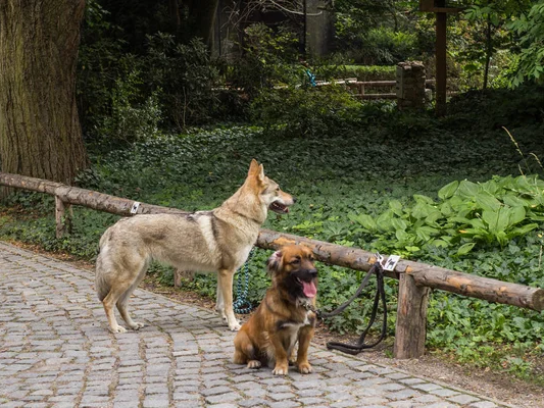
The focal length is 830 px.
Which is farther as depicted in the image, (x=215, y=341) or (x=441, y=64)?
(x=441, y=64)

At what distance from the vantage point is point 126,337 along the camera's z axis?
788 cm

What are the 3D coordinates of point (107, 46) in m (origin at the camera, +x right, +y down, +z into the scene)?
(-4.82, -4.62, 24.27)

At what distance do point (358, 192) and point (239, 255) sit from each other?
5710 millimetres

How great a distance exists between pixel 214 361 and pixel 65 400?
140cm

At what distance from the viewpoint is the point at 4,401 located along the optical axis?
6059 mm

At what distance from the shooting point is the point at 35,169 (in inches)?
589

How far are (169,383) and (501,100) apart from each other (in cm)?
1594

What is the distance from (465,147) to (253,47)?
37.6 ft

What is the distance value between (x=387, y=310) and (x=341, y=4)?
21.4 metres

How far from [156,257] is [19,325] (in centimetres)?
157

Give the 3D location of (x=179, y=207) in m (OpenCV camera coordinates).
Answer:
(-1.48, 0.06, 13.15)

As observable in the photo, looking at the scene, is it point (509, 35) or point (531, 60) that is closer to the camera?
point (531, 60)

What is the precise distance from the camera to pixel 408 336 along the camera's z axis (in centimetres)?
706

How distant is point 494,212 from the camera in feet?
30.8

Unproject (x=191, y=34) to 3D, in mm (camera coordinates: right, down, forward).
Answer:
(-2667, -5621, 27386)

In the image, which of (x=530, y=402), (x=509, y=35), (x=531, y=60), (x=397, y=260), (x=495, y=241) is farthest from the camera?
(x=509, y=35)

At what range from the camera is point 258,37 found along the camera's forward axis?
28.2 m

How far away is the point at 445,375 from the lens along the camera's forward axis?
6628 mm

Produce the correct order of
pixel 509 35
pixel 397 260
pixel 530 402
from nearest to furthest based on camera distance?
1. pixel 530 402
2. pixel 397 260
3. pixel 509 35

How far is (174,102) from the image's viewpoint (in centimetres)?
2626

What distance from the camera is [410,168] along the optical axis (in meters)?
16.3

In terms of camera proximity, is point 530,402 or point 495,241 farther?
point 495,241
